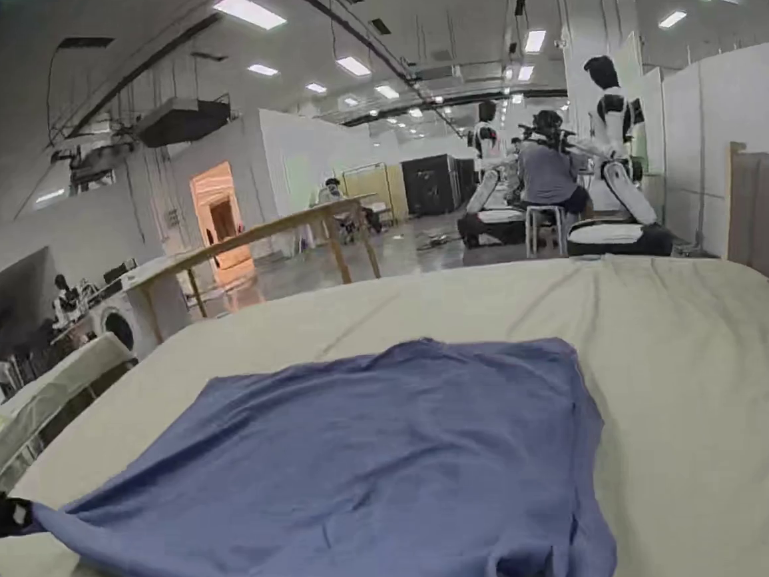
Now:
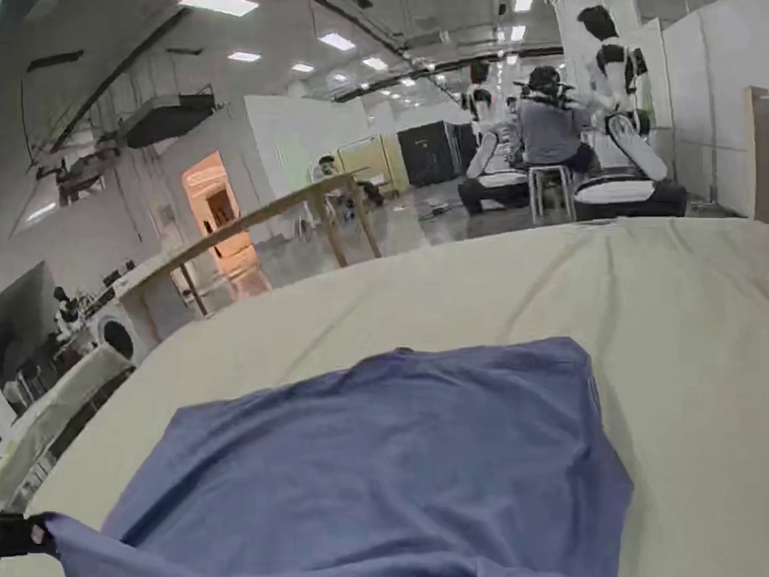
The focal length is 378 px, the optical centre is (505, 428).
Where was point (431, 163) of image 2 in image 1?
[431, 195]
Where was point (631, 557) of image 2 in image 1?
[604, 475]
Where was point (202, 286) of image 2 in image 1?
[204, 292]
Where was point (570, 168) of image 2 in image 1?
[565, 209]
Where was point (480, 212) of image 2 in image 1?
[476, 246]
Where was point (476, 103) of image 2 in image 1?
[482, 141]
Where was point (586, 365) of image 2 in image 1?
[573, 356]
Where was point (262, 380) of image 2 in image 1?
[290, 363]
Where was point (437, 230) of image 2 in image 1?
[433, 260]
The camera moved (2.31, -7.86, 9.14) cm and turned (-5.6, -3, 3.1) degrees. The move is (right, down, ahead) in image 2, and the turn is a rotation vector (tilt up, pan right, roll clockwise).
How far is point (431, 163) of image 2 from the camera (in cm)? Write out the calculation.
Match in image 1: (431, 195)
Lens distortion: too large to triangulate
Estimated depth ≈ 610.8 cm
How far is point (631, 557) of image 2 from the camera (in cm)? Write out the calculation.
Match in image 1: (604, 475)
Lens distortion: too large to triangulate
Estimated depth ≈ 22.7 cm
